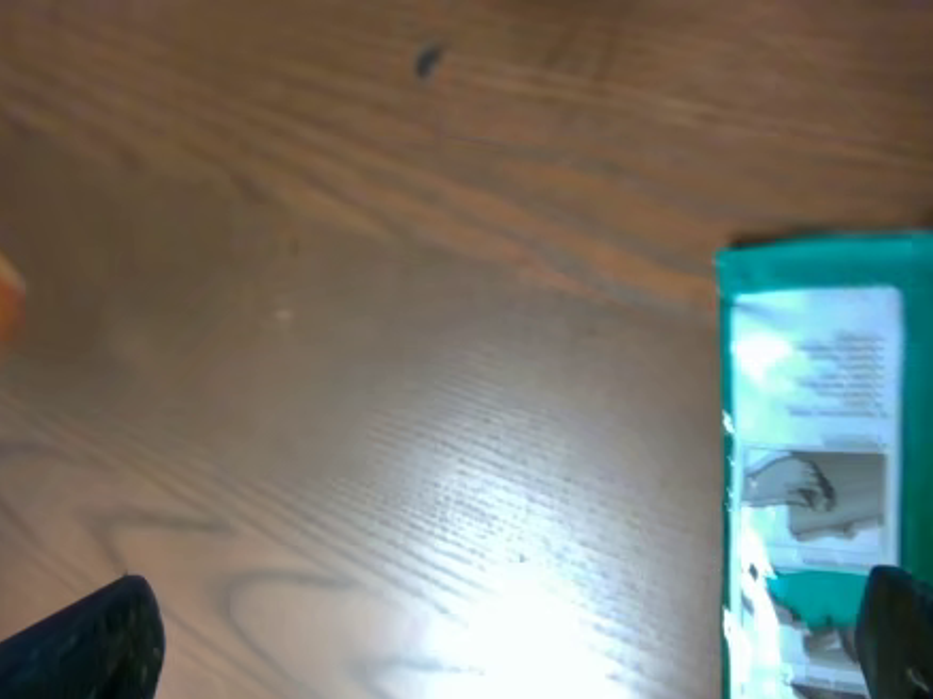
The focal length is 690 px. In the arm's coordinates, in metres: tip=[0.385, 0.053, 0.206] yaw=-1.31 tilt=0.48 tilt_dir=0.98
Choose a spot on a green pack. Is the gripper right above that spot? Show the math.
Green pack: pixel (931, 348)
Going straight down, the gripper lands at: (660, 425)
Offset right in the picture ≈ 0.098 m
Offset up in the picture ≈ 0.036 m
Picture right, in the arm's axes = (cos(yaw), sin(yaw)) = (cos(-1.31), sin(-1.31)) = (0.258, -0.966)
Picture up, in the arm's axes = (-sin(yaw), cos(yaw)) = (0.966, 0.258)
Move = offset right × picture right + offset up × picture up = 0.098 × (0.258, -0.966) + 0.036 × (0.966, 0.258) = (0.060, -0.085) m
Target = tip + move = (0.385, 0.053) + (0.060, -0.085) = (0.445, -0.032) m
Distance to move = √(0.060² + (-0.085)²) = 0.104 m
Lined up (within 0.02 m)? 0.104 ≥ 0.02, so no
